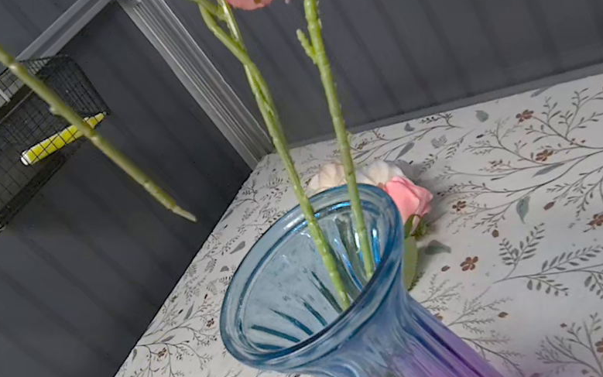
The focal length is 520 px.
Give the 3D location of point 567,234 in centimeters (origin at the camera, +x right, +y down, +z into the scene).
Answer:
(22.2, 3.9, 44.9)

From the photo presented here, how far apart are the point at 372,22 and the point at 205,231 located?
0.452 m

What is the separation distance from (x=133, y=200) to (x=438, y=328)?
0.695 m

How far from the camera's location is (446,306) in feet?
1.548

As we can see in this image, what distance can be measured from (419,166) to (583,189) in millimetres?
207

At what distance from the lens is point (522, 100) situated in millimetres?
619

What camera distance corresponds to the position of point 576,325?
1.264 feet

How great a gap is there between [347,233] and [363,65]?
55.4 centimetres

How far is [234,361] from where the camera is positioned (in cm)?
59.9

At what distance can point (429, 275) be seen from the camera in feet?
1.680

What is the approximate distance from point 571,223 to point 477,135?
190mm

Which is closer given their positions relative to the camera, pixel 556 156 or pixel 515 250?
pixel 515 250

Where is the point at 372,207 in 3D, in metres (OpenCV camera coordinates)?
(0.033, 0.010, 0.250)

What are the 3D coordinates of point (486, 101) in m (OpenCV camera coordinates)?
(0.222, -0.095, 0.660)

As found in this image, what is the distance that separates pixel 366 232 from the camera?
0.837ft

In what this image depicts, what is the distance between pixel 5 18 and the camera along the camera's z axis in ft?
2.484

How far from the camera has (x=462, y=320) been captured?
1.478 feet

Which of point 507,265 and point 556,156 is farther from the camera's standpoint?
point 556,156

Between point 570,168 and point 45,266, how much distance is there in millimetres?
695

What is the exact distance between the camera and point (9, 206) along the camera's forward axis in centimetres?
59.5
